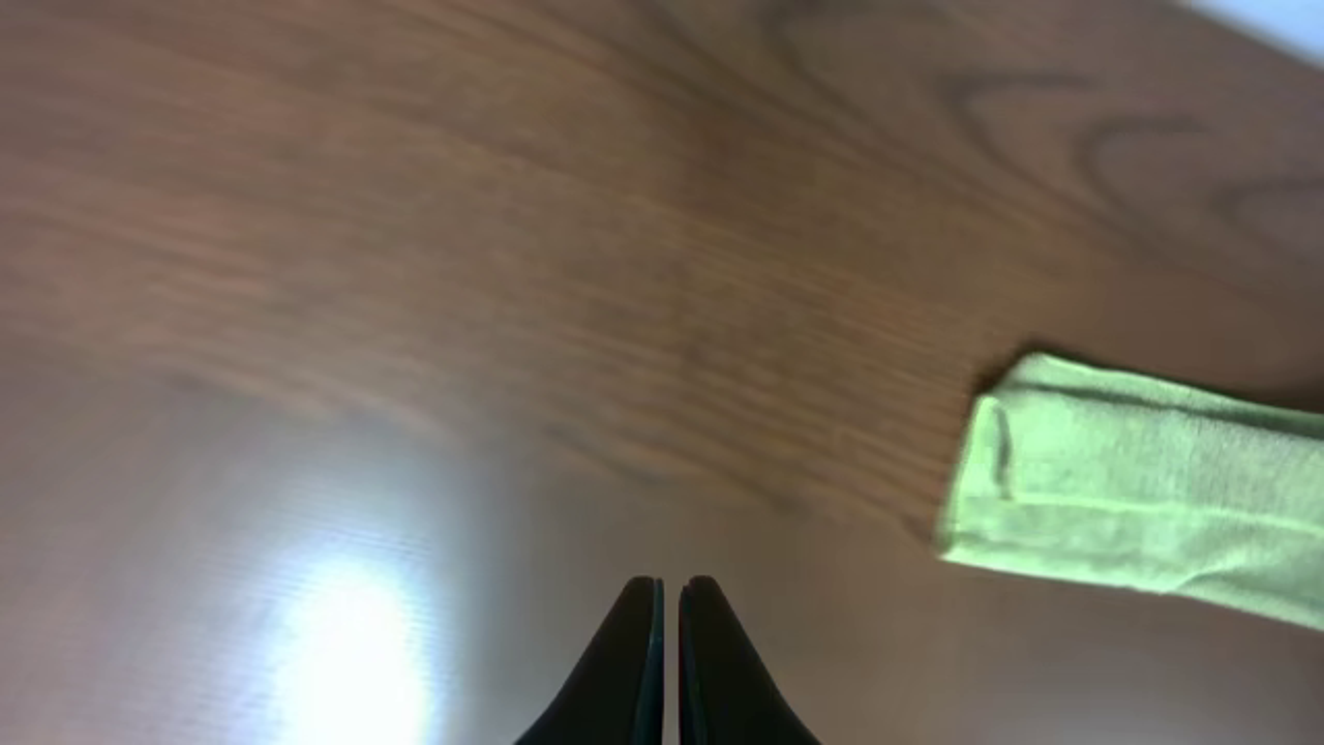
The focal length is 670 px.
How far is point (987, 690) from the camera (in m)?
0.403
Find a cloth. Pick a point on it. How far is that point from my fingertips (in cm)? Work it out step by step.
Where the fingertips would meet: at (660, 612), depth ~ 9.5 cm
Cloth: at (1138, 485), depth ~ 41.6 cm
Forward = object depth - fingertip depth = 41.6 - 9.5 = 32.1 cm
Right of the fingertips ~ 29.5 cm
Down from the fingertips ~ 3.6 cm
Straight-line distance = sqrt(forward**2 + right**2 + down**2) = sqrt(32.1**2 + 29.5**2 + 3.6**2) = 43.7 cm
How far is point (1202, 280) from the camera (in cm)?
41.6
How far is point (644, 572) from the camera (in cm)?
35.3
